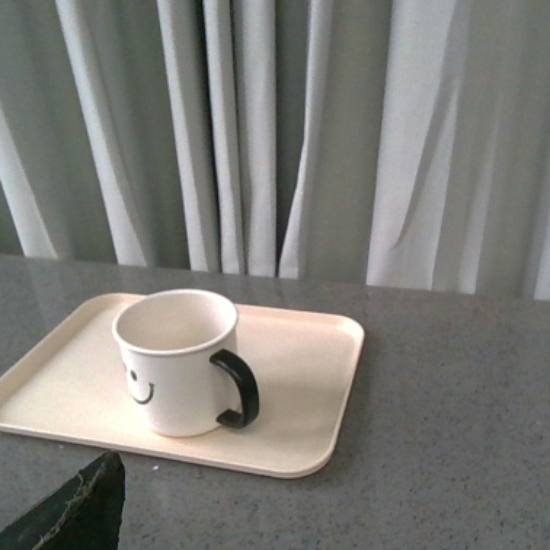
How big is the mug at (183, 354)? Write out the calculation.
Physical span ≈ 11.8 cm
Edge pixels: (167, 292), (203, 431)
Span in the image = √((203 − 167)² + (431 − 292)²) = 144 px
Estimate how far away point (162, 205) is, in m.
0.712
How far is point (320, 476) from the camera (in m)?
0.425
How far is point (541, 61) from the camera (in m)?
0.533
